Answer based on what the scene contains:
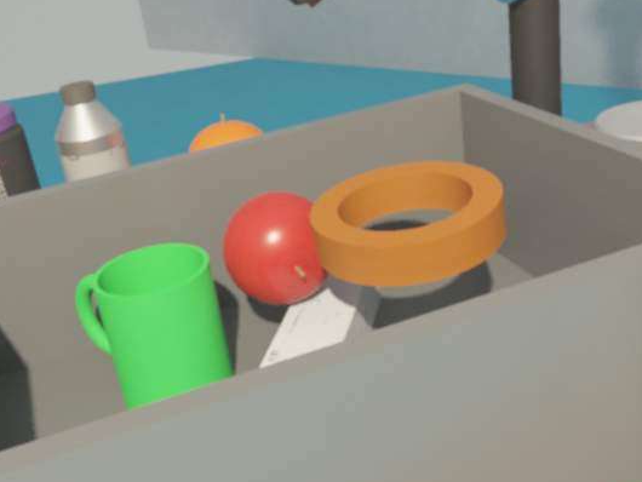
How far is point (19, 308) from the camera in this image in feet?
1.83

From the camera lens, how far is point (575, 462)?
14.93 inches

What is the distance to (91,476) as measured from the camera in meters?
0.29

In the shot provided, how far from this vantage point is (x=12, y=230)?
1.767 ft

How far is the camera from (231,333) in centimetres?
57.9

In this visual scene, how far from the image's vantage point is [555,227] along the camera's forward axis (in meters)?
0.55

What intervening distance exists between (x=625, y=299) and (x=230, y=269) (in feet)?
0.78

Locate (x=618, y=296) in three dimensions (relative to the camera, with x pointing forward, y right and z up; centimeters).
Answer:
(35.3, 12.4, -2.3)

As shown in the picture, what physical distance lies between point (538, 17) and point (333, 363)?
45.3 centimetres

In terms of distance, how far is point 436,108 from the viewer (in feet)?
2.03

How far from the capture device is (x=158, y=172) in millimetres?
560

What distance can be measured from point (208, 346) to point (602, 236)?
24.2 centimetres

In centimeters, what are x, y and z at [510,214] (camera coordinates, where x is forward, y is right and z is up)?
(60.0, 13.4, 1.8)

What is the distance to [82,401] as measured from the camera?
52.7 cm

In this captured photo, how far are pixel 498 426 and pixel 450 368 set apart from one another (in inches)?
1.64

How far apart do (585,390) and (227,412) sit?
161 mm

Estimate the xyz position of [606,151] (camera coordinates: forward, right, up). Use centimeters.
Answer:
(47.9, 16.1, 5.0)
